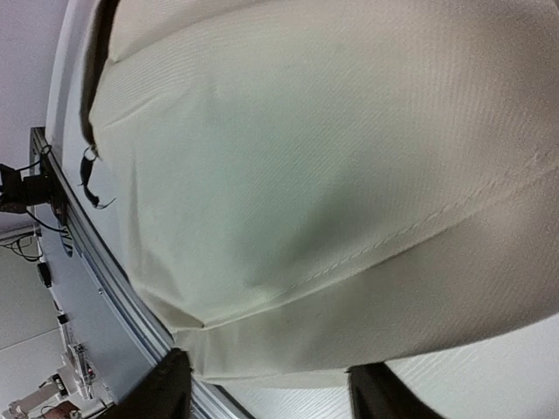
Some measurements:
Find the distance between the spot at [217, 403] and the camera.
Its depth is about 0.31m.
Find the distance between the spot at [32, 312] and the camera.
Its depth is about 1.29m.
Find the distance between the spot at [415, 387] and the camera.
Its depth is about 0.17m.
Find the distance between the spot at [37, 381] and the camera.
Its depth is about 1.29m.
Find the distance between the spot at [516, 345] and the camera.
Its depth is about 0.13m.
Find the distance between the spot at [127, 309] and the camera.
Its depth is about 0.39m.
